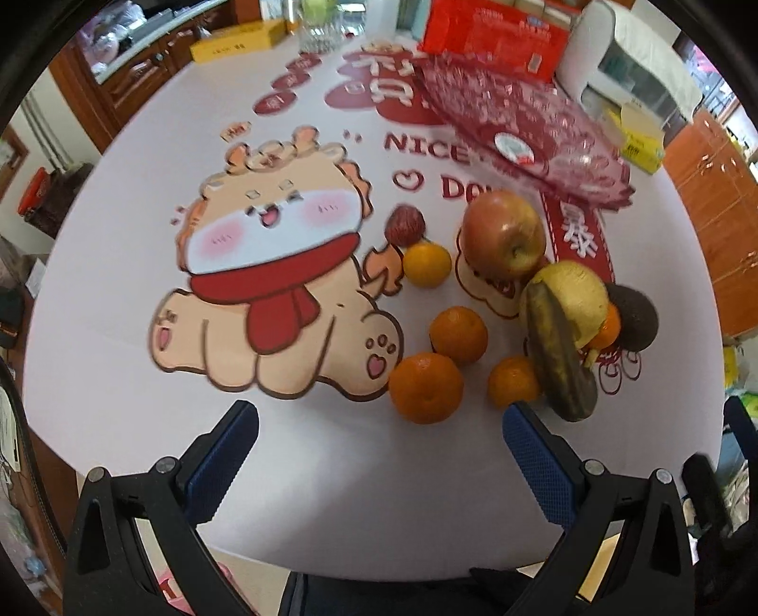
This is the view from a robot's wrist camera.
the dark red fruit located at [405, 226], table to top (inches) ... 1.1
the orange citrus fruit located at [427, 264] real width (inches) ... 1.4
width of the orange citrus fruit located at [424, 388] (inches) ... 1.8
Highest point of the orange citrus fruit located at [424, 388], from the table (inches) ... 1.4
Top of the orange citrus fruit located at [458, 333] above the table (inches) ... 1.2
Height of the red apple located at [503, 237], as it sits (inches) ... 2.6
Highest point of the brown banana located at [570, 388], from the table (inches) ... 2.9
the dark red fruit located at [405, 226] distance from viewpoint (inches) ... 8.1
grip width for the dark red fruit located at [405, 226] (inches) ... 1.1
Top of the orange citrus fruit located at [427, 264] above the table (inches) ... 1.1
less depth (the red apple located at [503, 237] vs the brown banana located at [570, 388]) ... brown banana
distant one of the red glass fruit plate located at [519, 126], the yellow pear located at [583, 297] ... red glass fruit plate
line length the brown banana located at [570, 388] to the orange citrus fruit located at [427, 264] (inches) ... 4.9
